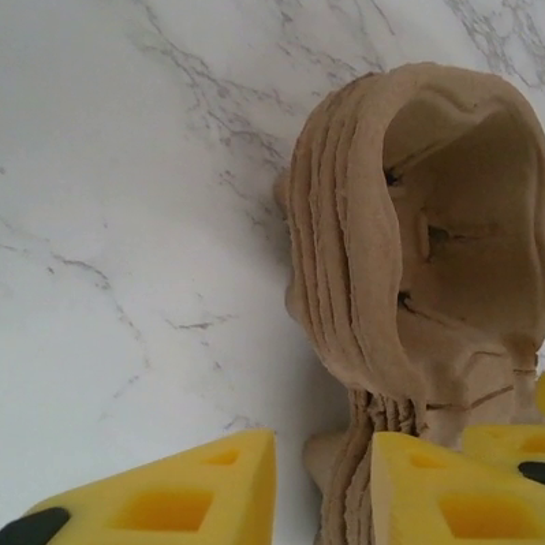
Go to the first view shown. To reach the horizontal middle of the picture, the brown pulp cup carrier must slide left.
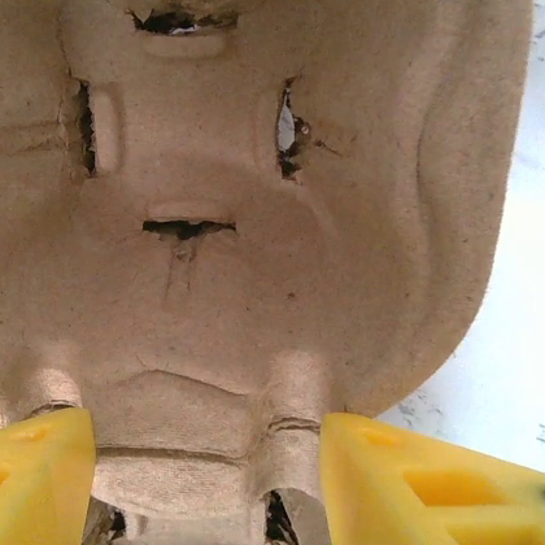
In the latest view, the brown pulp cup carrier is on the left.
